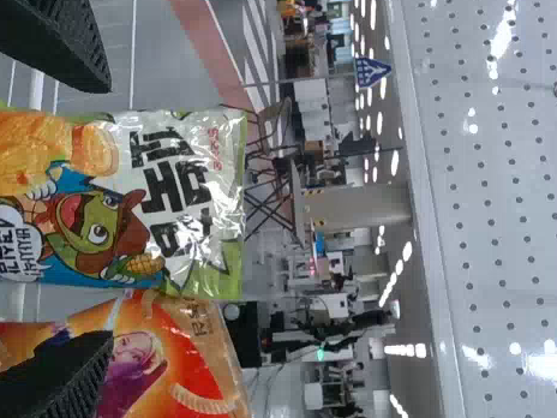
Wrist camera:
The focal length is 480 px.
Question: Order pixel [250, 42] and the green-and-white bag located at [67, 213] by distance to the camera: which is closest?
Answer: Going with the green-and-white bag located at [67, 213].

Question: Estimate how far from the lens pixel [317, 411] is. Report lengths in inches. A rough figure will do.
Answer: It's roughly 245 inches from the lens.

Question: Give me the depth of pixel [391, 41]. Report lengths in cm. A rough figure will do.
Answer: 42 centimetres or so.

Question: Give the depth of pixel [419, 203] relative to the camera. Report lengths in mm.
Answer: It's 372 millimetres away.

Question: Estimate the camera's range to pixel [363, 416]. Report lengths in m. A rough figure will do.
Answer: I'd estimate 6.07 metres.

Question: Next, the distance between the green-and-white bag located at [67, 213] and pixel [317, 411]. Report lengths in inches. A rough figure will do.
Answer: The distance is about 257 inches.

